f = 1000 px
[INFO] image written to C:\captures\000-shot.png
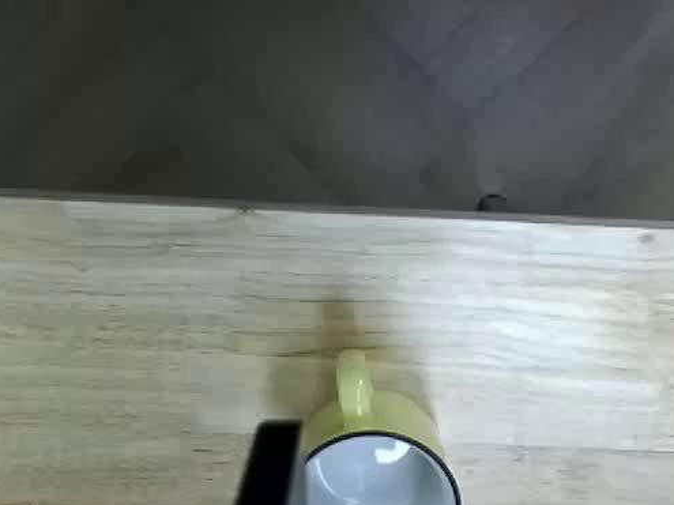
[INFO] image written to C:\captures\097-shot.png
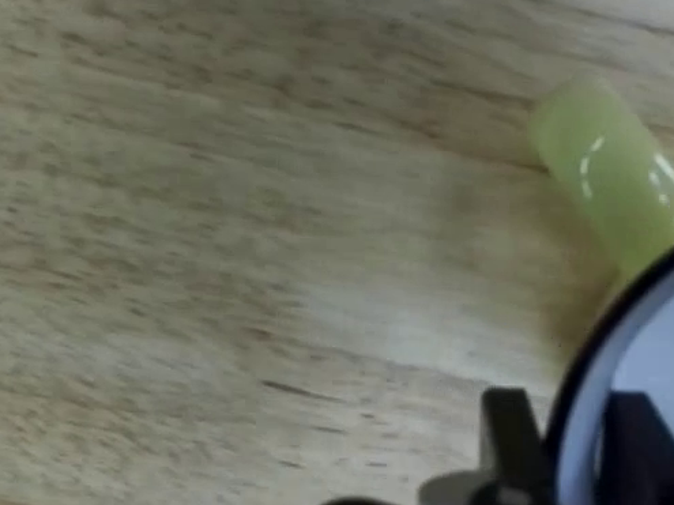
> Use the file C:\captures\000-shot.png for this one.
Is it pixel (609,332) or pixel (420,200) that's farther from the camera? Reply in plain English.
Pixel (420,200), it's more distant.
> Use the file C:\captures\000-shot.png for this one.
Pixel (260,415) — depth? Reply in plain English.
Around 60.2 cm.
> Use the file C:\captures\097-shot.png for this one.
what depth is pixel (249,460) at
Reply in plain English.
Somewhere near 24.1 cm.
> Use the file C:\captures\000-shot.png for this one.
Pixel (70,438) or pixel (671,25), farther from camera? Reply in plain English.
My answer is pixel (671,25).
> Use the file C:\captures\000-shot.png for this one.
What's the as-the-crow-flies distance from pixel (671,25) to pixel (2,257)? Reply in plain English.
Around 92.7 cm.
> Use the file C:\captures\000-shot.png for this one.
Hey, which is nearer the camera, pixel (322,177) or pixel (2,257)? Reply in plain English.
Pixel (2,257) is the nearer one.
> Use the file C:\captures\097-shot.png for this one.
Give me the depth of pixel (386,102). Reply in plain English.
Roughly 22.5 cm from the viewpoint.
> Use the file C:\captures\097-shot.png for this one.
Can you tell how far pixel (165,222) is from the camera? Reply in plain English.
I'd say 23.4 cm.
